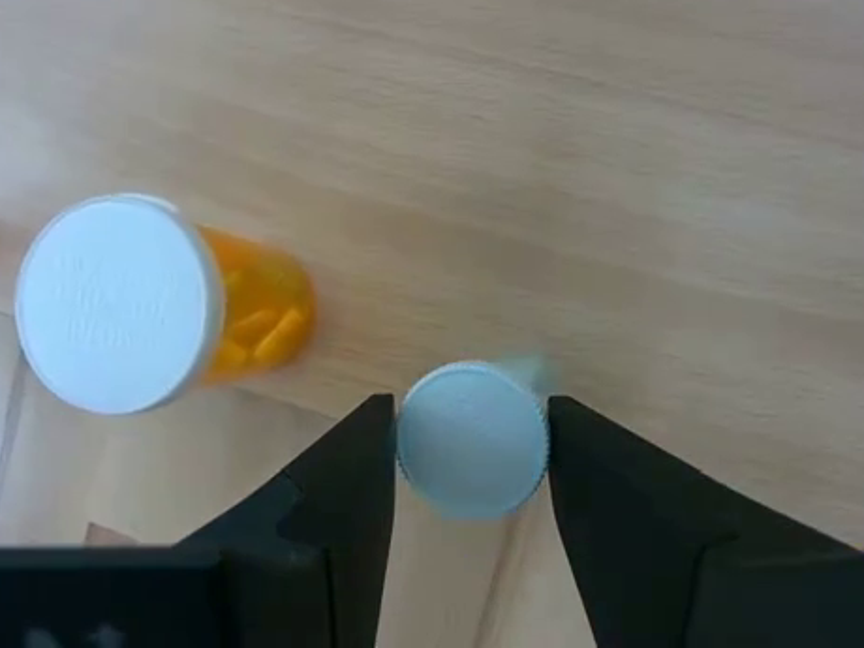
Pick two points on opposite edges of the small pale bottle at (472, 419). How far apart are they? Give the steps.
True size ≈ 2.7 cm
Endpoints: (470, 361), (476, 518)
Apparent size = √((476 − 470)² + (518 − 361)²) = 157 px
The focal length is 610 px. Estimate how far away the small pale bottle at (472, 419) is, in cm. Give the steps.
Distance = focal length × true size / apparent size = 610 × 2.7 / 157 = 10.5 cm
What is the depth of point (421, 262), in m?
0.176
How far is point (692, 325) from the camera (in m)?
0.162
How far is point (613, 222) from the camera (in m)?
0.165
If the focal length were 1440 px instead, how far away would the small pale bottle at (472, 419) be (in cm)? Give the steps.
Distance = focal length × true size / apparent size = 1440 × 2.7 / 157 = 24.8 cm
